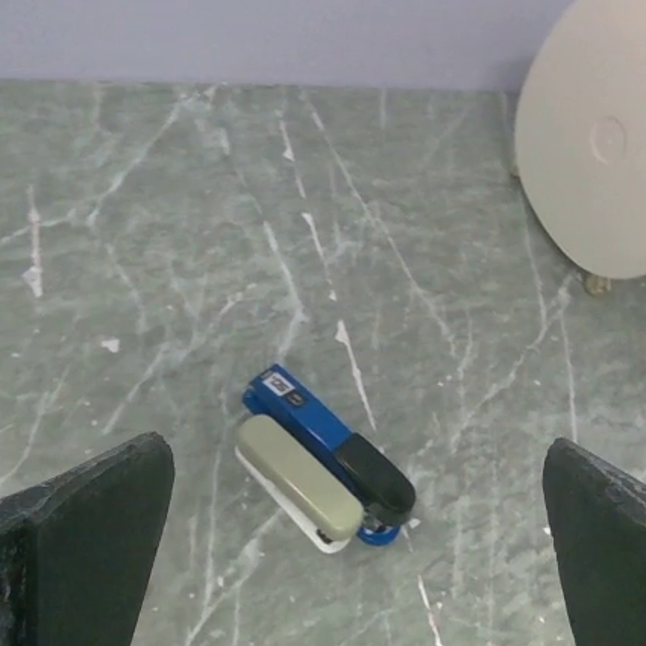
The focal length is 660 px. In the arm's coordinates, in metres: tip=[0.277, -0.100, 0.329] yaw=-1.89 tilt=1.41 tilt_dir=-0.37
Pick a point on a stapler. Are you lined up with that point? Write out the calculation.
Stapler: pixel (276, 398)
Where the gripper would land, going straight down: (221, 629)
Gap right in the image ~ 0.016 m
Gap up in the image ~ 0.149 m
Image right, in the arm's axes = (cos(yaw), sin(yaw)) = (cos(-1.89), sin(-1.89)) = (-0.314, -0.949)
Image up, in the arm's axes = (-sin(yaw), cos(yaw)) = (0.949, -0.314)
Move = gap right * image right + gap up * image up = 0.016 * (-0.314, -0.949) + 0.149 * (0.949, -0.314) = (0.136, -0.062) m
New position = tip + move = (0.277, -0.100) + (0.136, -0.062) = (0.413, -0.162) m
Distance to move = sqrt(0.136**2 + (-0.062)**2) = 0.149 m
Lined up (within 0.02 m)? 0.149 >= 0.02, so no
